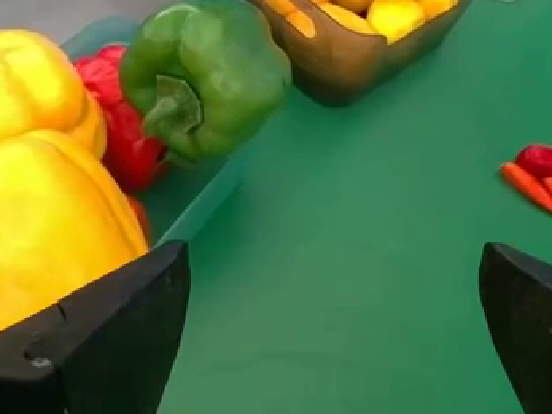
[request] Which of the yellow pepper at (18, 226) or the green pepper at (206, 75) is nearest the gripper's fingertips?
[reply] yellow pepper
